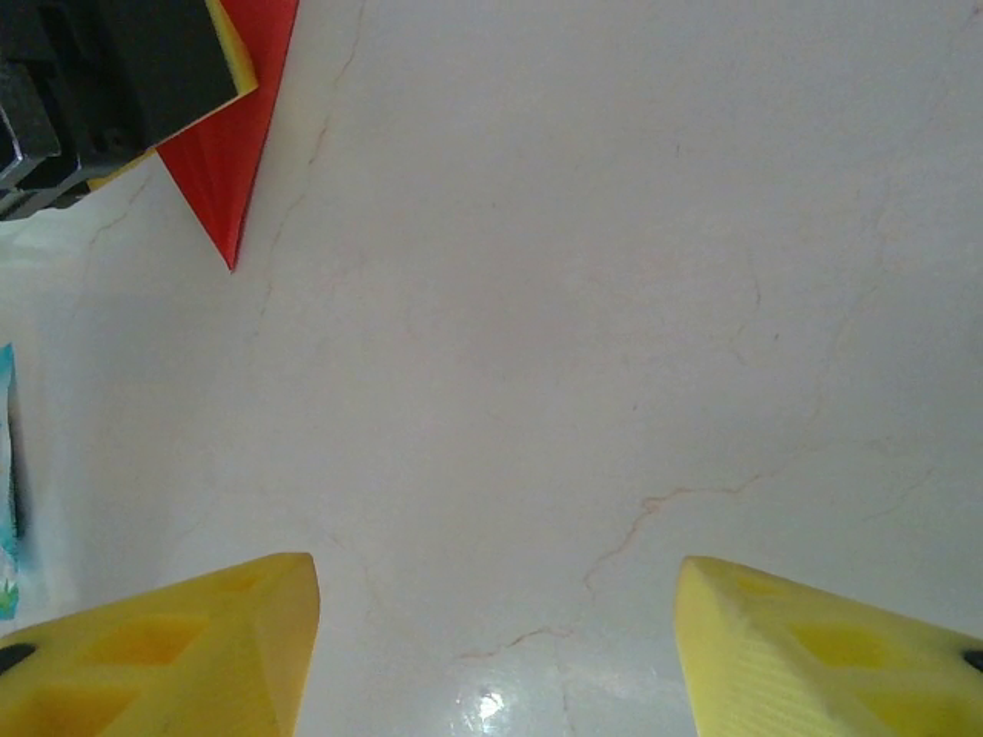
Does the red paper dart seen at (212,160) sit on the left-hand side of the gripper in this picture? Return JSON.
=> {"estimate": true}
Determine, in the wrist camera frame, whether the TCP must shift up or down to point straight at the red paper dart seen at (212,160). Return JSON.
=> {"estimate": "up"}
